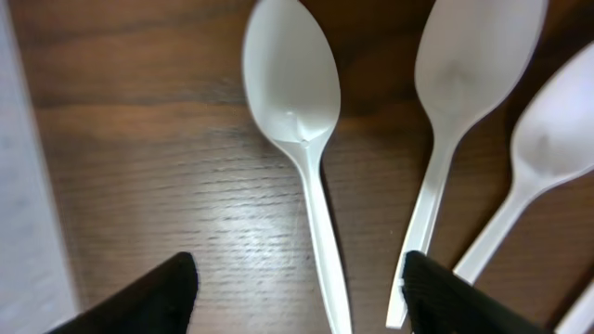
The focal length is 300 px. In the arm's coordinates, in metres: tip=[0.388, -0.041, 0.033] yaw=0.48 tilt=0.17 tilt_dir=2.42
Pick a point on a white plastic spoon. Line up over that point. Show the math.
White plastic spoon: pixel (553, 133)
Going straight down, the gripper lands at: (300, 214)
Error right in the picture ≈ 0.099 m
Error up in the picture ≈ 0.041 m
Picture right, in the arm's axes = (cos(yaw), sin(yaw)) = (cos(0.48), sin(0.48)) = (0.887, 0.462)
Picture up, in the arm's axes = (-sin(yaw), cos(yaw)) = (-0.462, 0.887)
Move = error right × picture right + error up × picture up = 0.099 × (0.887, 0.462) + 0.041 × (-0.462, 0.887) = (0.069, 0.082) m
Target = tip + move = (0.388, -0.041) + (0.069, 0.082) = (0.457, 0.041) m
Distance to move = √(0.069² + 0.082²) = 0.107 m
Already lined up (within 0.02 m)? 0.107 ≥ 0.02, so no
